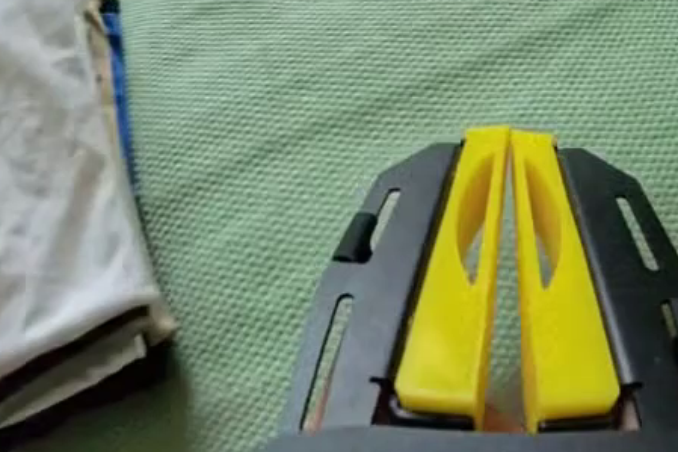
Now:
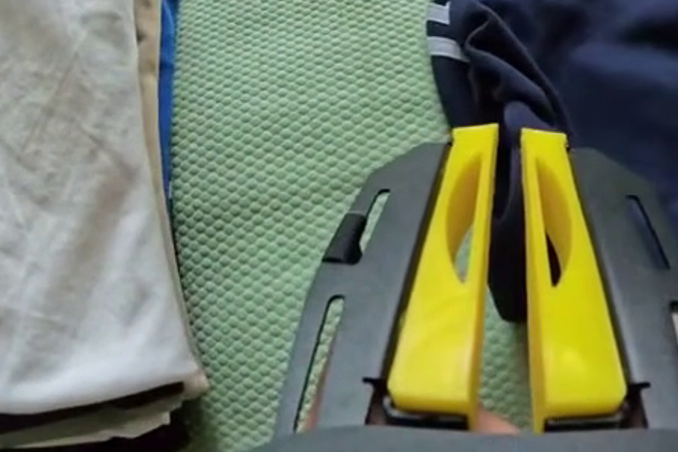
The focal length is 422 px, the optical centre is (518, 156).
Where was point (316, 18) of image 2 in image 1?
[228, 41]
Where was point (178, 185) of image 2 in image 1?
[140, 185]
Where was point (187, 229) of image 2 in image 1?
[151, 216]
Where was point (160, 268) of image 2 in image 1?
[126, 222]
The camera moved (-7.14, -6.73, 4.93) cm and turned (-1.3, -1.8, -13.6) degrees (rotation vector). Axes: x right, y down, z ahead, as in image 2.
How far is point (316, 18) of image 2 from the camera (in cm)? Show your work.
In image 1: (228, 41)
Lens distortion: too large to triangulate
Estimated depth ≈ 26.4 cm
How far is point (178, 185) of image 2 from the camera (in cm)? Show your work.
In image 1: (140, 185)
Lens distortion: too large to triangulate
Estimated depth ≈ 20.5 cm
